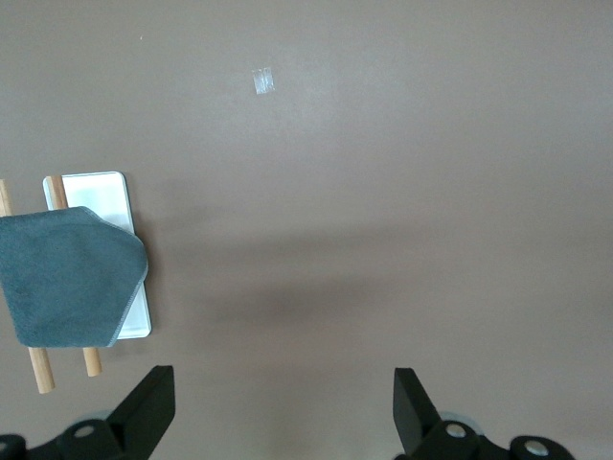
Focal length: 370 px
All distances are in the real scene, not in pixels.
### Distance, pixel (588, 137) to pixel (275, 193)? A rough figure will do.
They're about 44 centimetres apart.

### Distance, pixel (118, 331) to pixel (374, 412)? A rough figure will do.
They're about 40 centimetres apart.

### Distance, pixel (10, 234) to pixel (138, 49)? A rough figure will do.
They're about 27 centimetres apart.

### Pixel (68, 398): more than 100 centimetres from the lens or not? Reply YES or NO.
NO.

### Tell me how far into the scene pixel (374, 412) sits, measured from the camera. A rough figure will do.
I'd say 59 centimetres.

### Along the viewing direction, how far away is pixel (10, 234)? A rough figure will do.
That's 38 centimetres.

